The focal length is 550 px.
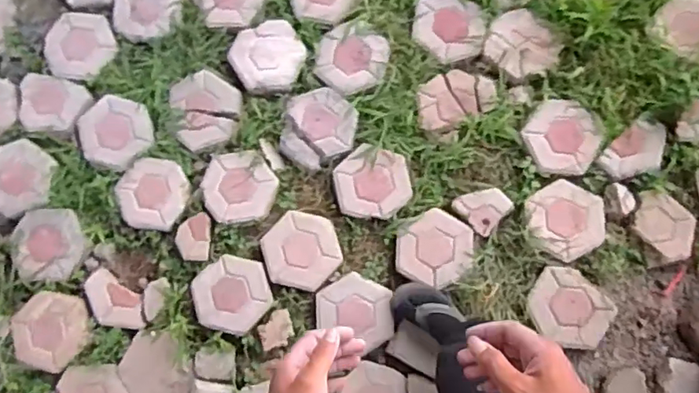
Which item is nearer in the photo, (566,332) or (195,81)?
(566,332)

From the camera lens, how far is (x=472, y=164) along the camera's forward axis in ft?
4.967

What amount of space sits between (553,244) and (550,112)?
1.179 ft

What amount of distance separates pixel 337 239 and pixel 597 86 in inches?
31.25

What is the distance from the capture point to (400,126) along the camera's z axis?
1.523 metres

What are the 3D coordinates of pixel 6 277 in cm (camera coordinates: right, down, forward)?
(-93.4, 22.1, 145.0)

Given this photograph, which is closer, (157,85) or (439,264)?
(439,264)

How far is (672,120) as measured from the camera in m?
1.481

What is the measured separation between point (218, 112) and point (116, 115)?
11.43 inches

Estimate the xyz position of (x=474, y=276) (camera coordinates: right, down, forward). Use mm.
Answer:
(320, 209, 1416)

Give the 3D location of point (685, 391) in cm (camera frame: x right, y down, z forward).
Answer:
(81.8, 48.0, 133.1)

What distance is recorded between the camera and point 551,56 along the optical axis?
1533 millimetres

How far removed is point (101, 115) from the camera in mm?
1563

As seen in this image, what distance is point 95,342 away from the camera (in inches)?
55.33

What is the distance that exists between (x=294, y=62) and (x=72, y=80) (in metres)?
0.636

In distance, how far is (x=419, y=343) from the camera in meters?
1.354

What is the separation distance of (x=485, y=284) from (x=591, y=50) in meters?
0.677

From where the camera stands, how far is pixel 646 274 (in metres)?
1.443

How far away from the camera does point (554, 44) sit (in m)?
1.536

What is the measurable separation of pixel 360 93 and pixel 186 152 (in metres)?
0.509

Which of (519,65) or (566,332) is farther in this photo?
(519,65)
